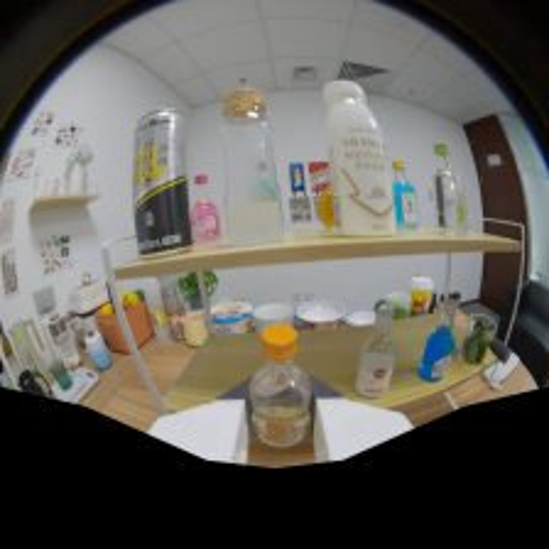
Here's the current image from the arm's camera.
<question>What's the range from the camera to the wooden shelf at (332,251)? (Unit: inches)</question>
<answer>approx. 5.3 in</answer>
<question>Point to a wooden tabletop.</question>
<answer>(319,349)</answer>
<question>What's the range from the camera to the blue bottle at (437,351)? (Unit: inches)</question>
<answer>approx. 6.7 in</answer>
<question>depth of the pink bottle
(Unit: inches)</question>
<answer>approx. 10.3 in</answer>
